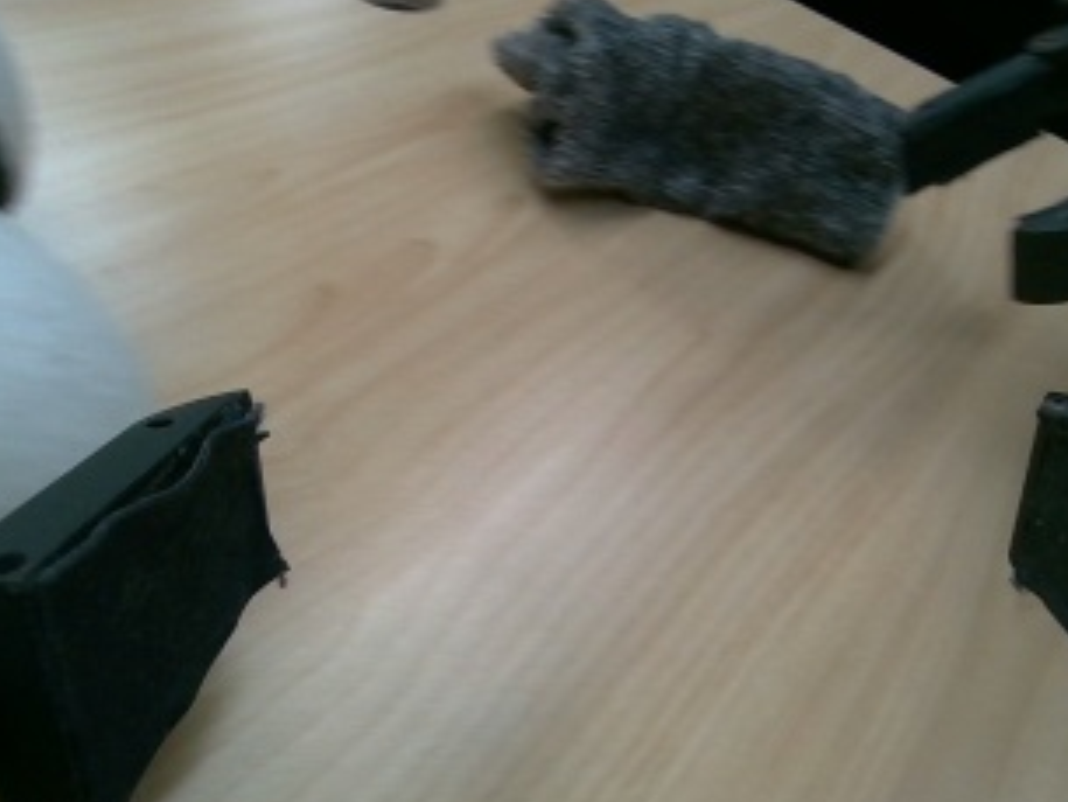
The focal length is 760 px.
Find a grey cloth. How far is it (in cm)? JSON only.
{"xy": [691, 120], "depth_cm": 29.8}
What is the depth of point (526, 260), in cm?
27.7
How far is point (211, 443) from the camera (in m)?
0.081
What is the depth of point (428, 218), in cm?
28.2
